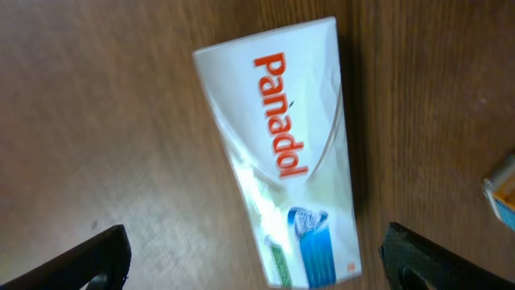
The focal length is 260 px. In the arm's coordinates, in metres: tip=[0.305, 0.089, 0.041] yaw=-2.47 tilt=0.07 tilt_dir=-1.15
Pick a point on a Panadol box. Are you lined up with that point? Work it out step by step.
Panadol box: pixel (281, 145)
Spot straight below the gripper: (255, 191)
Error right in the image ≈ 0.011 m
Error up in the image ≈ 0.024 m
Image right, in the arm's axes = (cos(yaw), sin(yaw)) = (cos(-2.47), sin(-2.47)) = (-0.783, -0.622)
Image up, in the arm's axes = (-sin(yaw), cos(yaw)) = (0.622, -0.783)
Move = error right * image right + error up * image up = 0.011 * (-0.783, -0.622) + 0.024 * (0.622, -0.783) = (0.006, -0.026) m
Goal = tip + move = (0.305, 0.089) + (0.006, -0.026) = (0.311, 0.063) m
Distance to move = sqrt(0.006^2 + (-0.026)^2) = 0.027 m
Lined up (within 0.02 m)? 0.027 >= 0.02, so no
